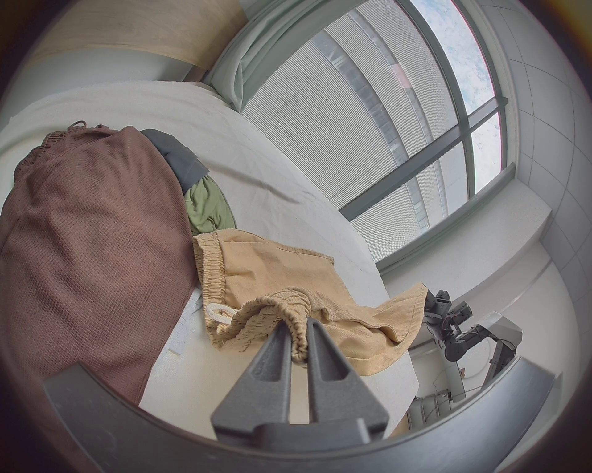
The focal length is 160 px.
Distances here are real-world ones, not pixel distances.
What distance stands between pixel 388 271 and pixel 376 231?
0.645m

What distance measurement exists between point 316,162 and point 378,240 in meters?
1.190

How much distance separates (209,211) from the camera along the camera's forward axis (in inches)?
9.07

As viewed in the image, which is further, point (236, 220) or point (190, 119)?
point (190, 119)

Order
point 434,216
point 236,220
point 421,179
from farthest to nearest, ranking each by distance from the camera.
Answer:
1. point 434,216
2. point 421,179
3. point 236,220

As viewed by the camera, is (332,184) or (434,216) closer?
(332,184)

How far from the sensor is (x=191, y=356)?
135mm

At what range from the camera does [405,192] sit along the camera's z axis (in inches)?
52.32

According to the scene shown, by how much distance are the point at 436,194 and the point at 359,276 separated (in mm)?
1479

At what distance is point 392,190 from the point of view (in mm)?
1282

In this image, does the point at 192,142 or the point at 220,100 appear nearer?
the point at 192,142

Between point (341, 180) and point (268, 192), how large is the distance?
100.7cm

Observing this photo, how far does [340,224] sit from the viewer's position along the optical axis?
1100 millimetres

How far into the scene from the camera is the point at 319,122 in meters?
0.956

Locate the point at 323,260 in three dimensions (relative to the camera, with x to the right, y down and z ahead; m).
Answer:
(0.088, 0.075, 0.504)

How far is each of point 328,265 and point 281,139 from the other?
3.130ft

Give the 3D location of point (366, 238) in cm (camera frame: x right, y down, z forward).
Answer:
(81.1, 1.3, 172.9)

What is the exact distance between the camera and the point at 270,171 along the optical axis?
616 millimetres

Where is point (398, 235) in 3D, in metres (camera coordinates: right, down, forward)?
(1.236, -0.015, 1.718)

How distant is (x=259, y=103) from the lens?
82.3 cm

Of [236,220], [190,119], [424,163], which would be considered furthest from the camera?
[424,163]

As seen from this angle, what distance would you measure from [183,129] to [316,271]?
524 millimetres

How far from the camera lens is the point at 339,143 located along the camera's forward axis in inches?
42.21
